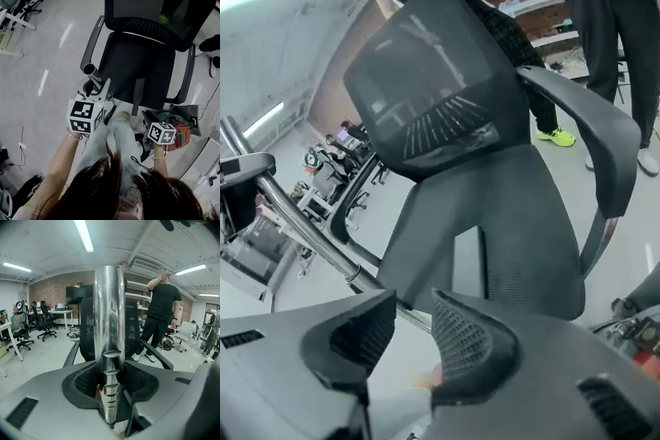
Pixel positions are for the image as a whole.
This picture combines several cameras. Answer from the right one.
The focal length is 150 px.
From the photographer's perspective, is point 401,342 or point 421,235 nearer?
point 421,235

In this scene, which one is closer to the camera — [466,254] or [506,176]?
[466,254]

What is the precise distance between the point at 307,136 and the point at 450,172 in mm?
6100

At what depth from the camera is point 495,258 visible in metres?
0.288

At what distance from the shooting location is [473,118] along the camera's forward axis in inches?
15.11

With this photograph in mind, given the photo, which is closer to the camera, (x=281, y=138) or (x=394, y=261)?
(x=394, y=261)

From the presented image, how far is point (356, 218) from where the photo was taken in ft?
7.265

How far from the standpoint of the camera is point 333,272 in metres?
1.715

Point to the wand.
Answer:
(300,233)

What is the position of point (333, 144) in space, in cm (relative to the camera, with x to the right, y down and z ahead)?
(-156.6, -116.4, 185.0)

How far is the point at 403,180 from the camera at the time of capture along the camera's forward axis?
2.046 meters

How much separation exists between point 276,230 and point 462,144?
588.0 cm

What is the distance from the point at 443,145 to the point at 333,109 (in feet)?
15.761

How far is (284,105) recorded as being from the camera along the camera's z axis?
210.0cm

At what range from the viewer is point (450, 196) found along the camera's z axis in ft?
1.515

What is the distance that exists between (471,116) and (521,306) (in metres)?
0.445

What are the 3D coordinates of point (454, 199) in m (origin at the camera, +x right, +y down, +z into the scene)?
(0.042, -0.058, 0.446)

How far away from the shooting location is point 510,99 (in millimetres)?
303
